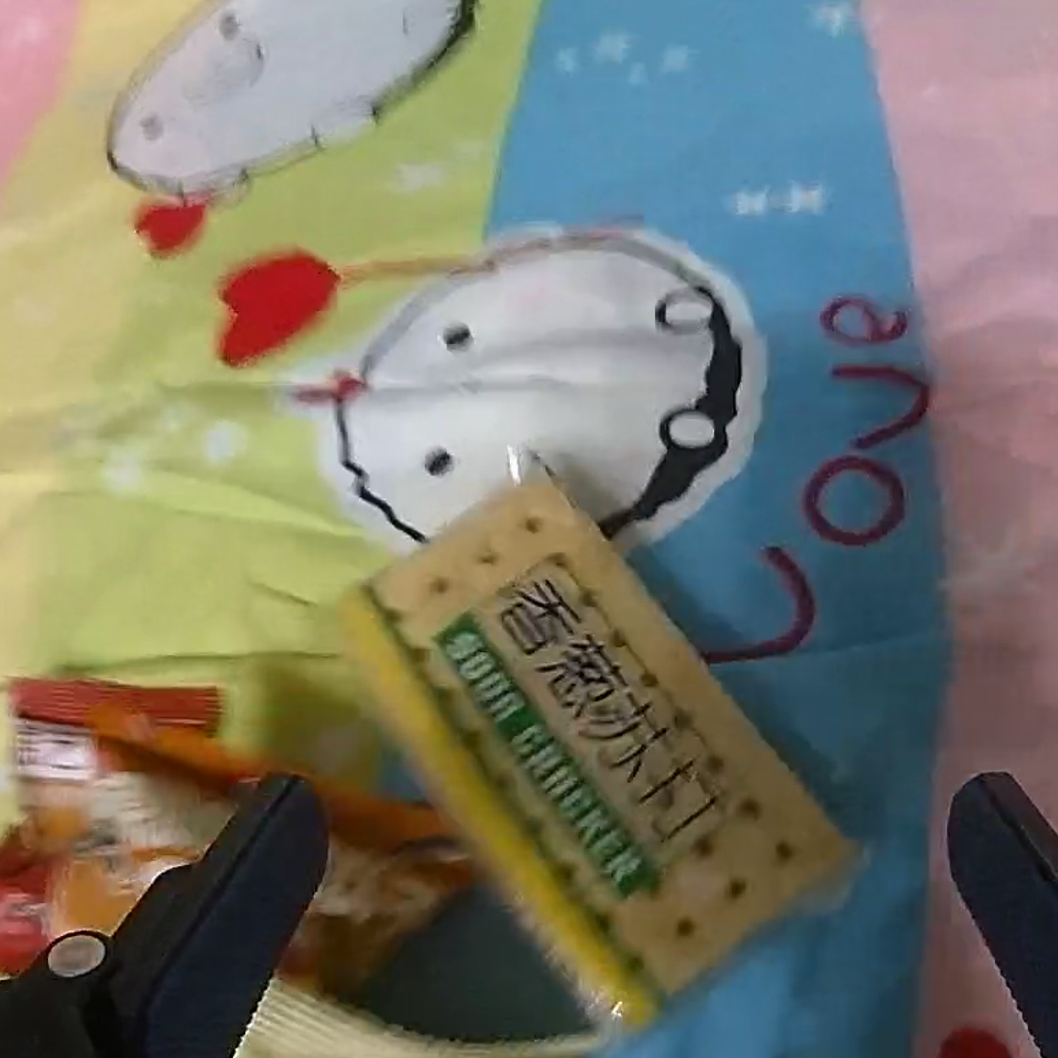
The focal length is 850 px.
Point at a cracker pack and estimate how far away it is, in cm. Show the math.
Location: (588, 750)
Edge pixels: (459, 837), (699, 657)
Size in the image = √((699 − 459)² + (837 − 657)²) = 300 px
Actual size ≈ 5.5 cm
Distance from the camera = focal length × actual size ÷ size in the image = 850 × 5.5 ÷ 300 = 15.6 cm
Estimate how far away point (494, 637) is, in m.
0.16
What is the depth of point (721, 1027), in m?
0.14
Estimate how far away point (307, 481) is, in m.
0.20
